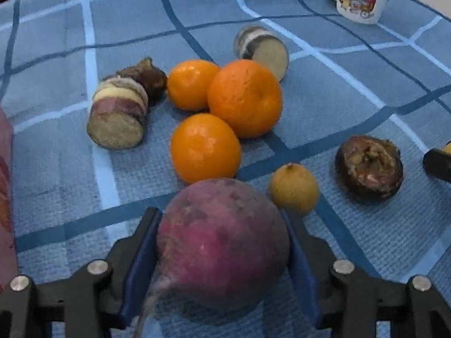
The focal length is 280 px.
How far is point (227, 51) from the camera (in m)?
0.260
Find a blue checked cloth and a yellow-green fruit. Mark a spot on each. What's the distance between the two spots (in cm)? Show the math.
Blue checked cloth: pixel (414, 80), depth ≈ 25.3 cm
Yellow-green fruit: pixel (294, 185), depth ≈ 12.9 cm
Gap across the image ≈ 20.9 cm
Depth gap = 25.3 − 12.9 = 12.4 cm
Straight-line distance = √(gap across the image² + depth gap²) = √(20.9² + 12.4²) = 24.3 cm
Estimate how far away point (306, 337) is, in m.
0.095
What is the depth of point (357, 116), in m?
0.196
